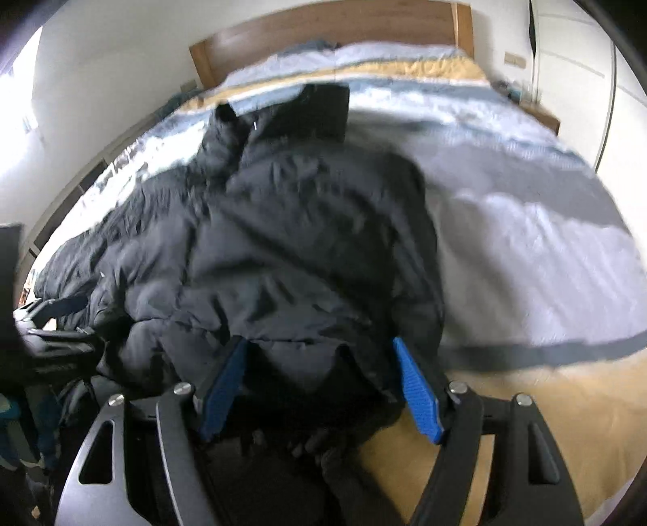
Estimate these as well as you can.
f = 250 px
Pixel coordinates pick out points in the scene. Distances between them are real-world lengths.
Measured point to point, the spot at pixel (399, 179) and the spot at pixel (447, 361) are six inches apart.
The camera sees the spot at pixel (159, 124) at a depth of thirty-six inches.
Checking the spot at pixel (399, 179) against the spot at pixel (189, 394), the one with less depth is the spot at pixel (189, 394).
